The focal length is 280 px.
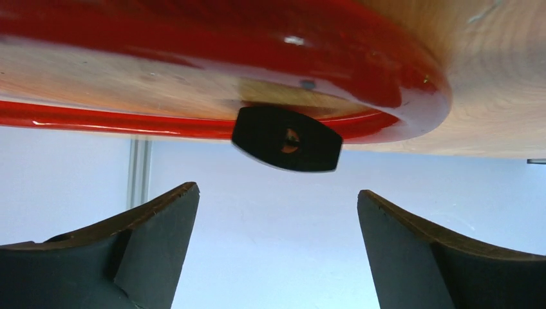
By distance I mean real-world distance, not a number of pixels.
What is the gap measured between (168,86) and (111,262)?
0.192ft

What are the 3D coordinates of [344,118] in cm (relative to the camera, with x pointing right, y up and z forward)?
(3.1, 1.8, 13.0)

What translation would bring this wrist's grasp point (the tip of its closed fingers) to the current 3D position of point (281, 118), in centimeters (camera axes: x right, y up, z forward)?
(0.2, 3.5, -3.2)

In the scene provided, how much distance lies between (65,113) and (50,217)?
0.43 m

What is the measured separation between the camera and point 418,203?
0.47 meters

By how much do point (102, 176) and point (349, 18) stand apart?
24.96 inches

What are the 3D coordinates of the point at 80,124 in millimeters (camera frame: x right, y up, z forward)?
(-111, 18, 154)

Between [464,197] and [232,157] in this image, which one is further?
[232,157]

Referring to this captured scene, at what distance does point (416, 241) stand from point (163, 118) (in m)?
0.15

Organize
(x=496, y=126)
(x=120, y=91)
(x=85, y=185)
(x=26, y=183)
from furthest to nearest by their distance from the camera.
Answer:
(x=85, y=185), (x=26, y=183), (x=496, y=126), (x=120, y=91)

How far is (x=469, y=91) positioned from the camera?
77mm

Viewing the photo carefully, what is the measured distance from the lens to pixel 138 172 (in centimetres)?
62.2

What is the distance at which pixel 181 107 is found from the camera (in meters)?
0.13

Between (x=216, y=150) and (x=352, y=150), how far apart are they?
272 millimetres

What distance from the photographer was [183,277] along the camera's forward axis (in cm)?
60.5

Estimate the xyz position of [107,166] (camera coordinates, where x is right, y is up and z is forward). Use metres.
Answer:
(-0.350, -0.018, 0.566)

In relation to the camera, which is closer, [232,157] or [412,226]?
[412,226]

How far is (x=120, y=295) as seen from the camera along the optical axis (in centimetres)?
7.8

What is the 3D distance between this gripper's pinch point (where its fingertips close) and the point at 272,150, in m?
0.04

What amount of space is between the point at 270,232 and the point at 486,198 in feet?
1.23

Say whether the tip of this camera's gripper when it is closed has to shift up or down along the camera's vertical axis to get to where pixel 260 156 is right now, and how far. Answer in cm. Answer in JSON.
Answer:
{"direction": "up", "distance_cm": 1.9}

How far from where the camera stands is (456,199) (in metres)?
0.45

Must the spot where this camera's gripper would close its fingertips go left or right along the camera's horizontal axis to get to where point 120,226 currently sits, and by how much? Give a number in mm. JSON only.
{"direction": "left", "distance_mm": 48}

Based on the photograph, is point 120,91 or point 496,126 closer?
point 120,91

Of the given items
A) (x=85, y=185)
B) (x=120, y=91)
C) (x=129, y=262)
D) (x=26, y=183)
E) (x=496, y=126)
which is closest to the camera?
(x=129, y=262)

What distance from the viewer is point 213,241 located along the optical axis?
0.58 m

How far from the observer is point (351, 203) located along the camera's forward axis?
0.50m
